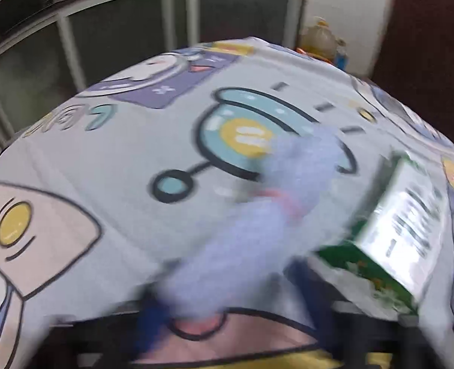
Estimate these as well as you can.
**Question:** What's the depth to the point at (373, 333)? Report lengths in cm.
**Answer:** 5.7 centimetres

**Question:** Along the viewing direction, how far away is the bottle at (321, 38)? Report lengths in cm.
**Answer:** 130.8 centimetres

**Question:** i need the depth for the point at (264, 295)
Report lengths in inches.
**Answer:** 4.5 inches

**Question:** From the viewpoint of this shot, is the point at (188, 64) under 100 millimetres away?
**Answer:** No

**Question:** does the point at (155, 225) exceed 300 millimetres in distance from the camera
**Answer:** No

